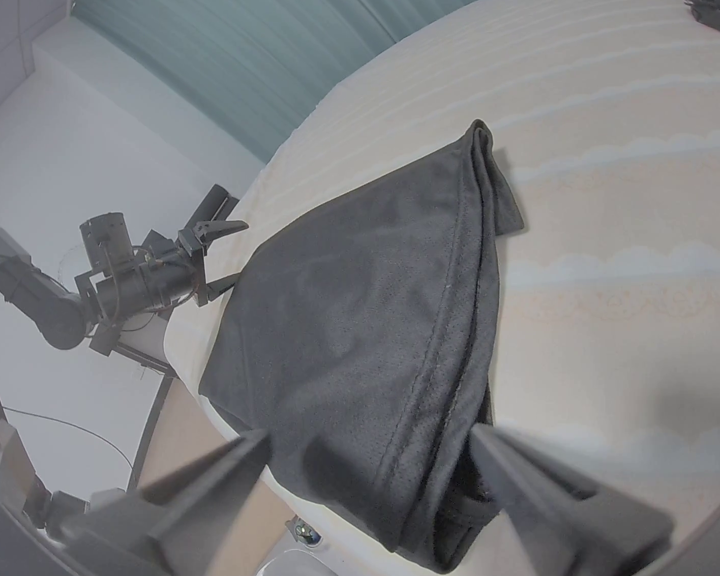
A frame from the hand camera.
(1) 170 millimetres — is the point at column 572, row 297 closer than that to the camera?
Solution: yes
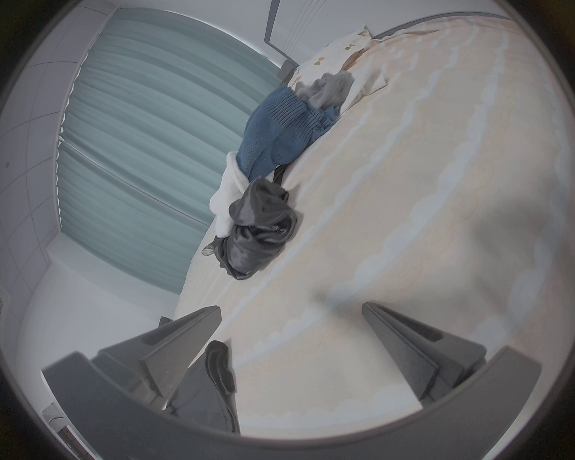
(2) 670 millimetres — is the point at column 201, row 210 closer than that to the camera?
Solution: no
